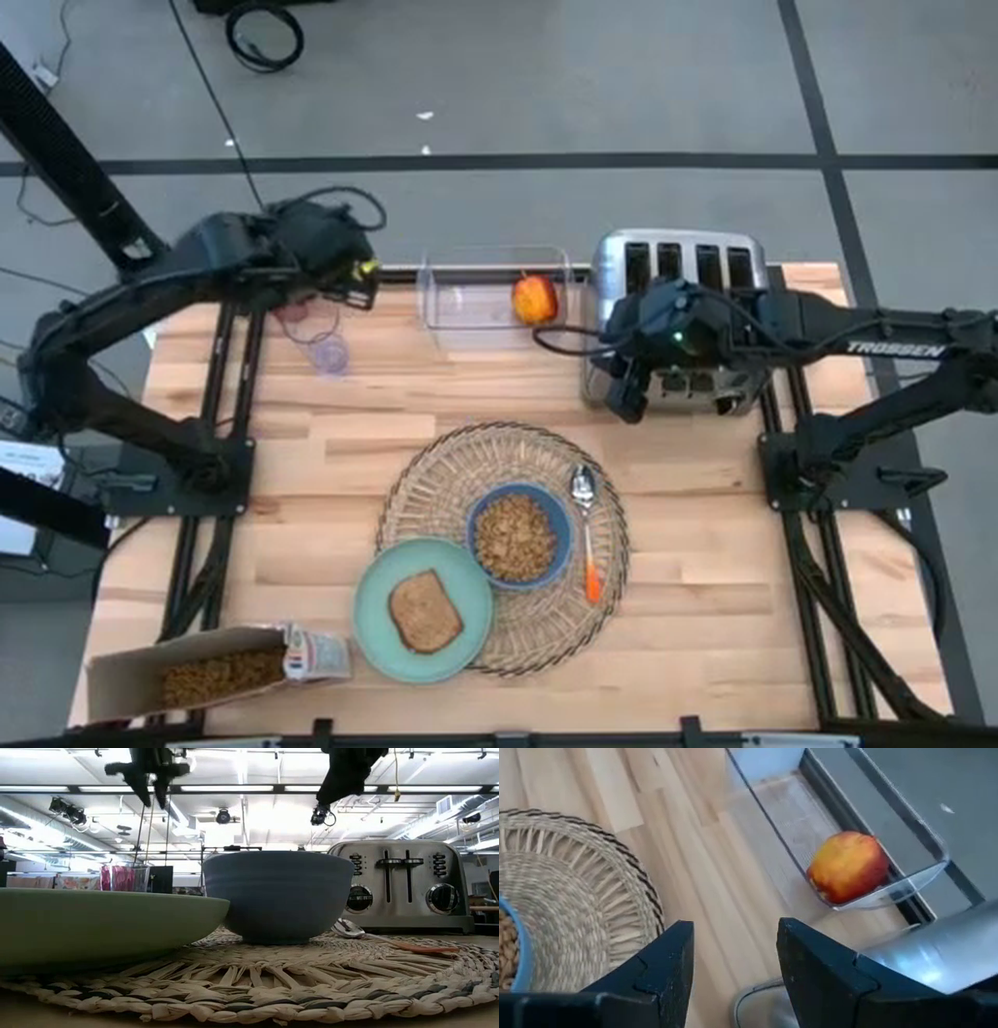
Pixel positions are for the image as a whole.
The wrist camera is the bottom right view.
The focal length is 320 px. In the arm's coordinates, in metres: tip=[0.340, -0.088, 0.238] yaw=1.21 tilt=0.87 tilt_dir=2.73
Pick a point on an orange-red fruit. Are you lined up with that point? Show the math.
Orange-red fruit: pixel (848, 865)
Spot straight below the gripper: (705, 1009)
Gap right in the image ≈ 0.148 m
Gap up in the image ≈ 0.133 m
Image right, in the arm's axes = (cos(yaw), sin(yaw)) = (cos(1.21), sin(1.21)) = (0.353, 0.936)
Image up, in the arm's axes = (-sin(yaw), cos(yaw)) = (-0.936, 0.353)
Move = gap right × image right + gap up × image up = 0.148 × (0.353, 0.936) + 0.133 × (-0.936, 0.353) = (-0.072, 0.185) m
Target = tip + move = (0.340, -0.088) + (-0.072, 0.185) = (0.268, 0.097) m
Length of the move = √((-0.072)² + 0.185²) = 0.199 m
Lined up (within 0.02 m)? 0.199 ≥ 0.02, so no
